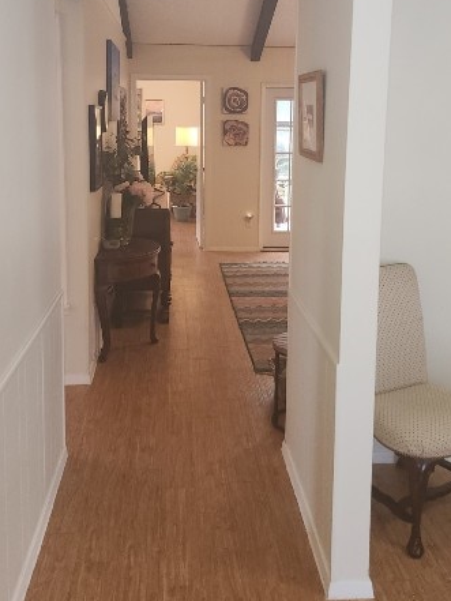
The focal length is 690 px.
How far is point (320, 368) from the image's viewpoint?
2601mm

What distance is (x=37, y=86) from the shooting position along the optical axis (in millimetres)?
2460

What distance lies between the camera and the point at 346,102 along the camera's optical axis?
2092mm

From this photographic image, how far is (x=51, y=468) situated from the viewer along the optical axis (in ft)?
9.67

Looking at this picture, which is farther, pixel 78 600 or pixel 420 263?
pixel 420 263

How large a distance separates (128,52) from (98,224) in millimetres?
3042

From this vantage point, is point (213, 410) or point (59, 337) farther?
point (213, 410)

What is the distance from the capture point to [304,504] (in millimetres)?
2904

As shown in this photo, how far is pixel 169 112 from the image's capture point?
34.3 ft

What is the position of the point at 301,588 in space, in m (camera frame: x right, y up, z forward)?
(0.26, -0.97, 2.50)

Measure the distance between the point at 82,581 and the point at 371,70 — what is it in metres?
1.95

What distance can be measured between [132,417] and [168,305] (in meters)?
1.94

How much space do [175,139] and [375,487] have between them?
8049mm

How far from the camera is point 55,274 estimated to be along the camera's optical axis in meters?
2.93

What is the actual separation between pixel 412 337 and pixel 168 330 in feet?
8.38

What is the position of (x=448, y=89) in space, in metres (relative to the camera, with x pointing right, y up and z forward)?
(0.97, 0.92, 2.93)

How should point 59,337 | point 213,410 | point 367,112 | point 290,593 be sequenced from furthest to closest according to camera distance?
point 213,410 > point 59,337 > point 290,593 > point 367,112

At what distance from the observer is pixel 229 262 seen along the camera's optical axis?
7.39m

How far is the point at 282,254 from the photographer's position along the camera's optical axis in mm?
7825

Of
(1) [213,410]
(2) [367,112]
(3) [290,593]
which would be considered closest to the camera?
(2) [367,112]

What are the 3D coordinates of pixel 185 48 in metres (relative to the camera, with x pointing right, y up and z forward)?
(-0.42, 2.70, 7.14)

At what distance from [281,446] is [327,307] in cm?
123

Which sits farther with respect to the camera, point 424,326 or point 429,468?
point 424,326
